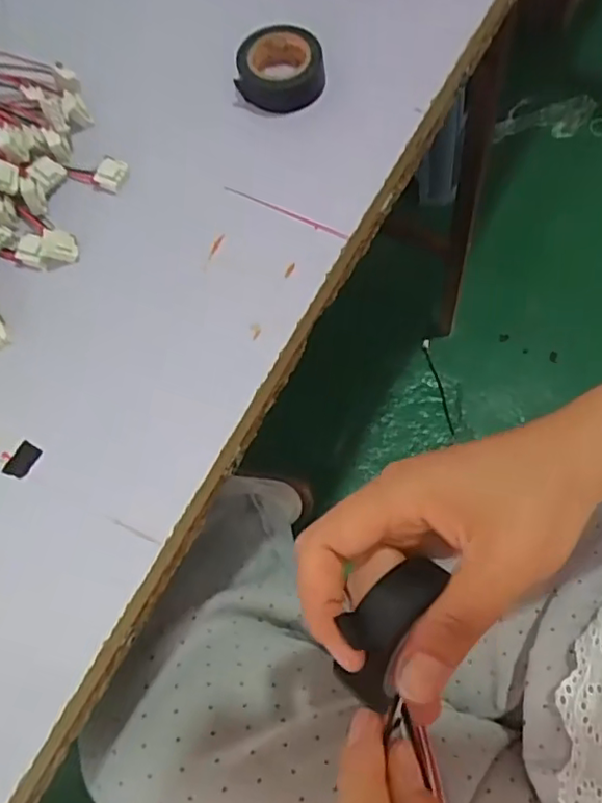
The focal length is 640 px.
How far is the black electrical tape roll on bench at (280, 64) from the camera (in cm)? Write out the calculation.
Edge pixels: (234, 80), (325, 79)
True size ≈ 5.5 cm
Size in the image = √((325 − 234)² + (80 − 79)²) = 91 px
Depth = focal length × true size ÷ size in the image = 640 × 5.5 ÷ 91 = 38.7 cm
